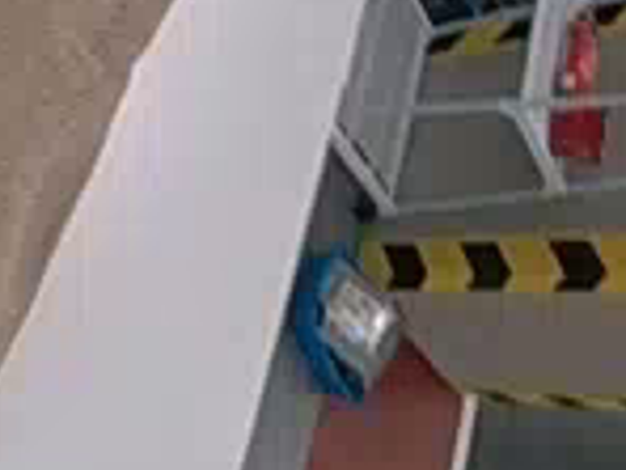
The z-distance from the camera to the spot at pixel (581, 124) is 78.0 inches.
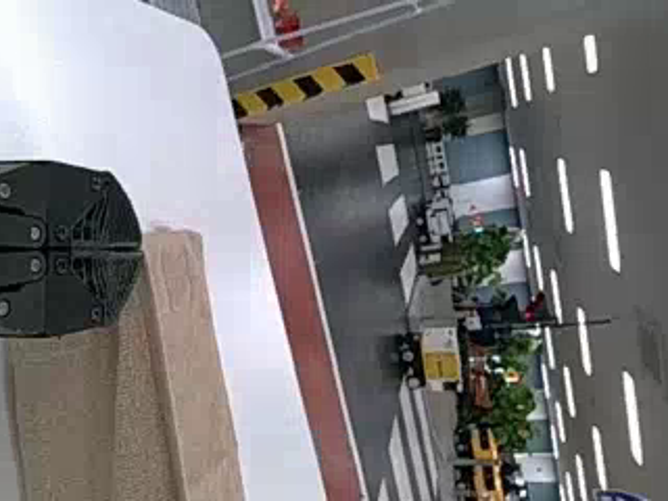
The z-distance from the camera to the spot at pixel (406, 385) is 228.3 inches.
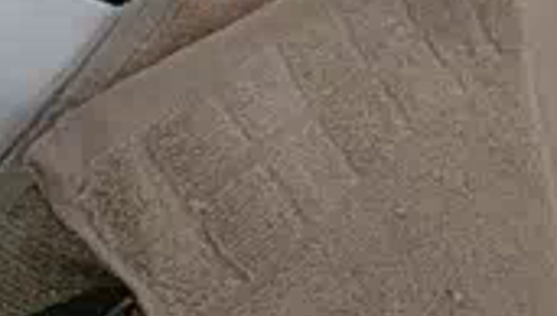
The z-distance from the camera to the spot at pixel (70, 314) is 6.9 inches.
